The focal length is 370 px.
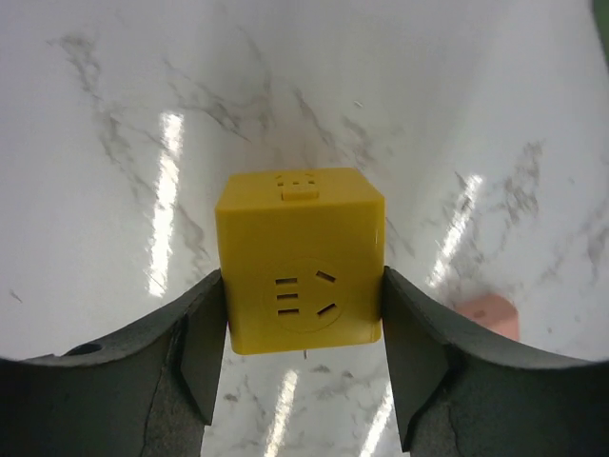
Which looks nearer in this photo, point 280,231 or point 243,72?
point 280,231

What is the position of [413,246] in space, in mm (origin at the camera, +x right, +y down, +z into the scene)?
(62, 10, 225)

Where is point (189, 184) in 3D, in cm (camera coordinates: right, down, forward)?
(-6.0, -2.3, 18.7)

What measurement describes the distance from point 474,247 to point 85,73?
0.228 metres

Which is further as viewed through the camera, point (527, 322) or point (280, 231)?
point (527, 322)

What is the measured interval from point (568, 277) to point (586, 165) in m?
0.081

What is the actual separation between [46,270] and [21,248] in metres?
0.016

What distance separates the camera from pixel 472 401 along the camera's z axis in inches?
2.62

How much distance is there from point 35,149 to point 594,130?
11.68 inches

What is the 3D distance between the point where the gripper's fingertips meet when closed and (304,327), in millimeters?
21

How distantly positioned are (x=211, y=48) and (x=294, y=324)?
0.125m

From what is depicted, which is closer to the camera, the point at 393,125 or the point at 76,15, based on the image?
the point at 76,15

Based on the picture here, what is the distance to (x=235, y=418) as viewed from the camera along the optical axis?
0.834ft

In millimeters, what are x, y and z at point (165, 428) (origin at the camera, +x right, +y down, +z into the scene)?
(-31, 43, 80)

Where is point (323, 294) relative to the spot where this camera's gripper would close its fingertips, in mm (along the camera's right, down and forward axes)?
(6, 5, -14)

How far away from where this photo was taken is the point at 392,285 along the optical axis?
0.128 metres

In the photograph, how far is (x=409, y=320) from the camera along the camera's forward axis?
0.106 metres

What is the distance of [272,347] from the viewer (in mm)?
140

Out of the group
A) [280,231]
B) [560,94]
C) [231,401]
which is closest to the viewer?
[280,231]

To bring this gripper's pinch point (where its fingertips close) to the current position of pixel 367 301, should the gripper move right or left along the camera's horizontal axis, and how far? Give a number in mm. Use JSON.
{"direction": "right", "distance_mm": 23}

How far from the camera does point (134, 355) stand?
0.067m

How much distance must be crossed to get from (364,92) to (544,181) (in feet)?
0.417

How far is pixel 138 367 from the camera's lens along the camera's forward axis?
0.068 metres

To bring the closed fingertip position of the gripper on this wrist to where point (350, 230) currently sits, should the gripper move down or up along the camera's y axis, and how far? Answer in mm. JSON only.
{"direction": "up", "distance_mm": 18}

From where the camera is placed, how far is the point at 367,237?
0.129 meters

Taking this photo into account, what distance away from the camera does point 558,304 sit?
266 mm

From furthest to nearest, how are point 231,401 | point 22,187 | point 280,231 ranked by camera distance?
point 231,401 > point 22,187 > point 280,231
